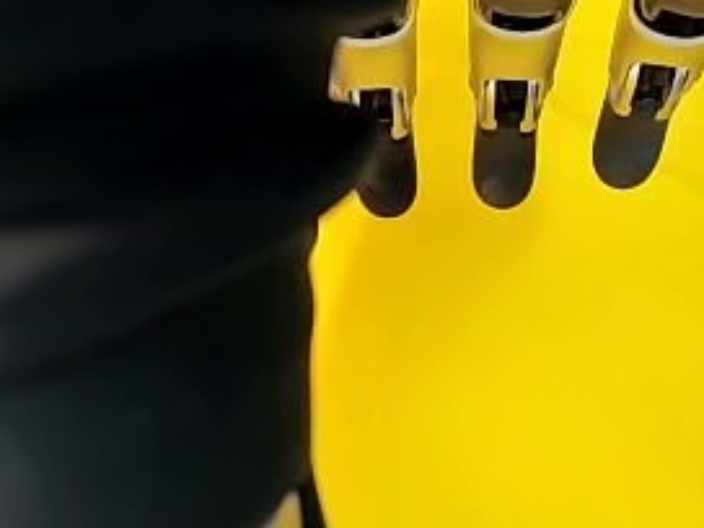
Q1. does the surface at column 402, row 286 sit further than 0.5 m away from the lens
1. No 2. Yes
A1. 1

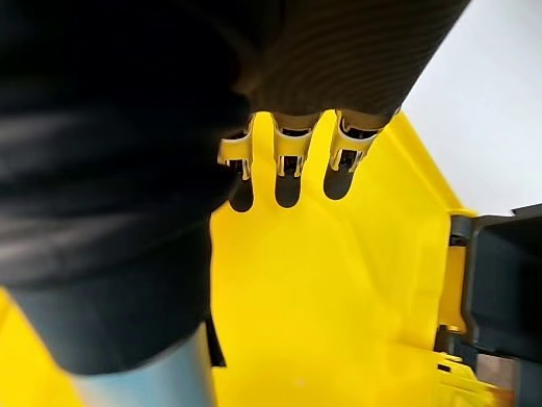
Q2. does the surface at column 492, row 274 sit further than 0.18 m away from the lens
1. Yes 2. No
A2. 1

